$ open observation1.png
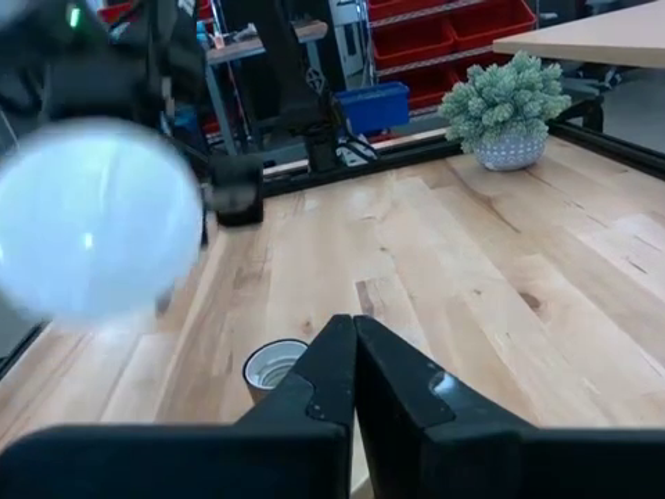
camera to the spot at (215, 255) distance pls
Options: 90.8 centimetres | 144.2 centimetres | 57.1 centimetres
57.1 centimetres
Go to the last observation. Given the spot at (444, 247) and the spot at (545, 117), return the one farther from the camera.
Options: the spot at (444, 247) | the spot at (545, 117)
the spot at (545, 117)
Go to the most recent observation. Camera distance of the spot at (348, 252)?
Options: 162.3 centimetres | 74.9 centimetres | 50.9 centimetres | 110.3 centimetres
50.9 centimetres
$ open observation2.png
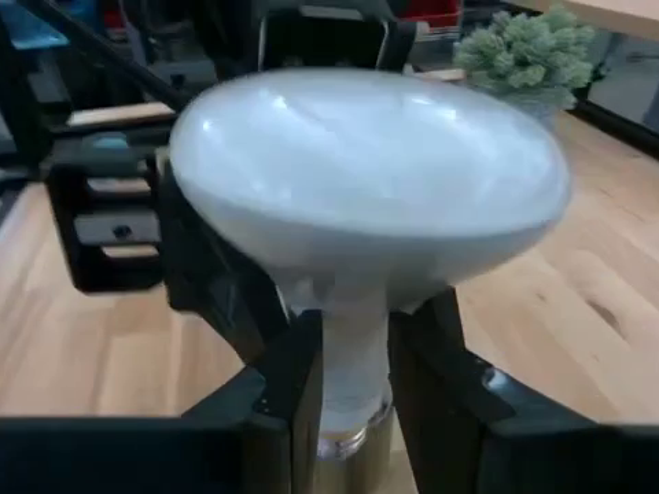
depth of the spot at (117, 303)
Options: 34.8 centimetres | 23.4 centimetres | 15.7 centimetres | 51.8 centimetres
34.8 centimetres
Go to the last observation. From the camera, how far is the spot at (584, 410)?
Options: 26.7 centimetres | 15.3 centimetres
26.7 centimetres
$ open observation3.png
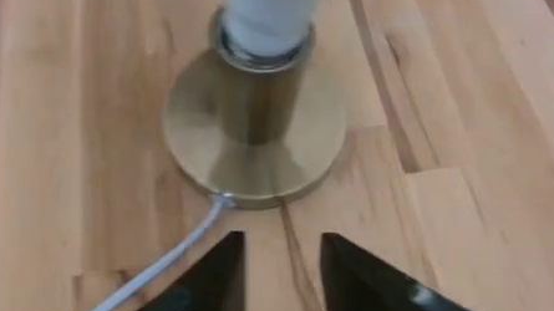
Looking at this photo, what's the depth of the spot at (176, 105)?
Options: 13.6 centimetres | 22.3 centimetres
22.3 centimetres
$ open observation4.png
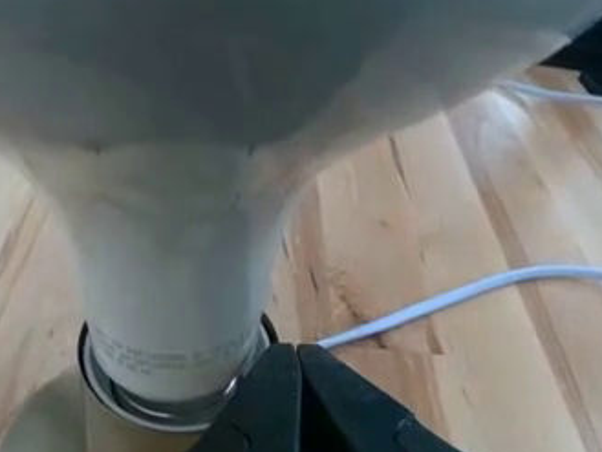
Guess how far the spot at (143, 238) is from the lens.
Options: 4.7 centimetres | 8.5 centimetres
8.5 centimetres
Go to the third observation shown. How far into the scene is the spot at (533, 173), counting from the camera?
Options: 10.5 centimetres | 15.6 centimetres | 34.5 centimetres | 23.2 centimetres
23.2 centimetres
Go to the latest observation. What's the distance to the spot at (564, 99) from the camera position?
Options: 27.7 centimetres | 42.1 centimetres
42.1 centimetres
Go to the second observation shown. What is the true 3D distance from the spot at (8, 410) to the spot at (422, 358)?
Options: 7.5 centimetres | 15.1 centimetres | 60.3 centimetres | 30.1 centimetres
30.1 centimetres
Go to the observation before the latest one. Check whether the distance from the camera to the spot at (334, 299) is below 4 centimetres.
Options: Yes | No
No
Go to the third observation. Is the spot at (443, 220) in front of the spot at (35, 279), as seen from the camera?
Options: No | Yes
No
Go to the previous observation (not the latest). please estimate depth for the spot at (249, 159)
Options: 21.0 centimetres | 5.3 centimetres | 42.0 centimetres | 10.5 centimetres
21.0 centimetres
